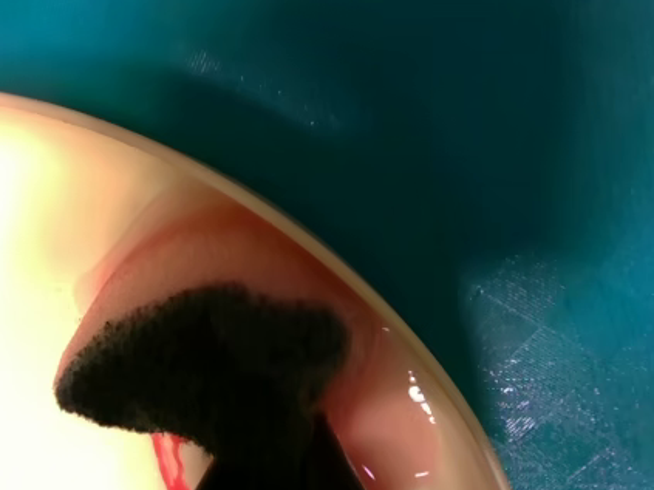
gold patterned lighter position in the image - Not in frame
